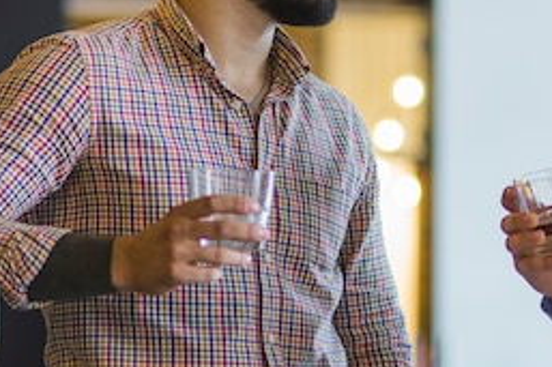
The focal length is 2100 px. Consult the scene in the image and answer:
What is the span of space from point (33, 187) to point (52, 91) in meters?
0.13

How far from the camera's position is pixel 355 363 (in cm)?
284

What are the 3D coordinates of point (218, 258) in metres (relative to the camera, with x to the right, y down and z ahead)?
(-0.06, 0.08, 2.29)

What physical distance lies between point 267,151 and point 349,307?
263 mm

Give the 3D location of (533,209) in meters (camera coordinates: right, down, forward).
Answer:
(0.31, 0.03, 2.48)

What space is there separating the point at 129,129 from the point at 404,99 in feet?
30.8

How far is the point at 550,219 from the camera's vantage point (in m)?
2.49

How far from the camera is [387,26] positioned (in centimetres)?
1254

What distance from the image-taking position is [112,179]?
8.59ft

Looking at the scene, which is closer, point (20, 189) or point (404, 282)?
point (20, 189)

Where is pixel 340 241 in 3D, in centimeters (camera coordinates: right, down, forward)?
(8, 8, 277)

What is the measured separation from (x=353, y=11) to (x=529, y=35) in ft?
3.22

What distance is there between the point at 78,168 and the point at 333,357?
407 millimetres

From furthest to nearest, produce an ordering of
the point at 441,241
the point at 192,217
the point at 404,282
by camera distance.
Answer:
1. the point at 404,282
2. the point at 441,241
3. the point at 192,217

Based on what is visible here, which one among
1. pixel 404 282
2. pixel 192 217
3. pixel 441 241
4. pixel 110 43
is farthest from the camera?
pixel 404 282

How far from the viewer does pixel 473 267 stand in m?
11.1

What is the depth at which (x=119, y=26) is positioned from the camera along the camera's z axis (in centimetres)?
275

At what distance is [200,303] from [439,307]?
28.2 ft

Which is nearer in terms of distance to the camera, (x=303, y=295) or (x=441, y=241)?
(x=303, y=295)

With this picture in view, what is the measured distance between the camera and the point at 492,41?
11.2 metres

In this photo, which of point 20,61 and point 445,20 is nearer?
point 20,61

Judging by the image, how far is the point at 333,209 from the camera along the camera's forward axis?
2.76 m

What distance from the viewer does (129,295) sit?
257 centimetres
